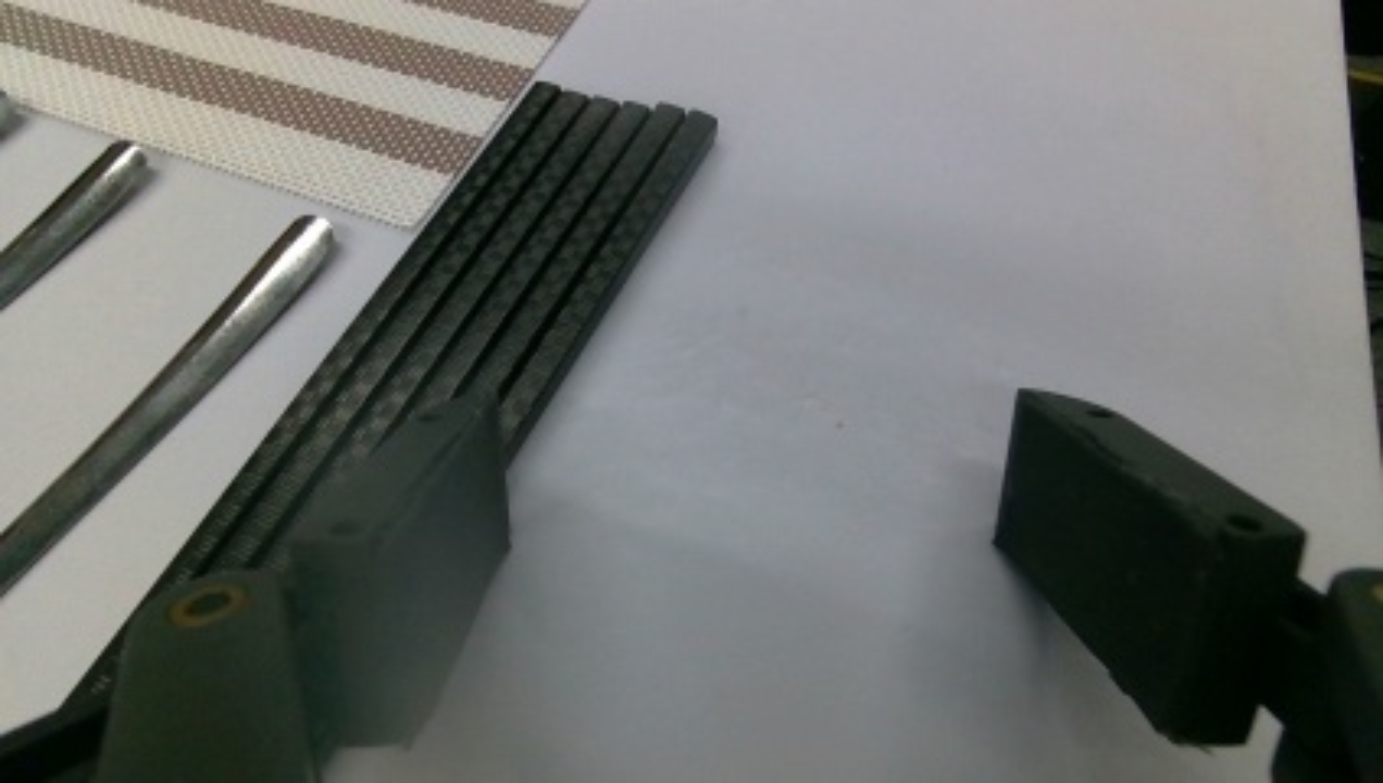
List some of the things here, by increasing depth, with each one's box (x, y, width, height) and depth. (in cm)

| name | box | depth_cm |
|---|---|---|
| silver metal utensil handle | [0, 219, 333, 378] | 12.2 |
| silver metal utensil handle | [0, 140, 147, 170] | 13.4 |
| brown striped placemat | [0, 0, 584, 228] | 14.8 |

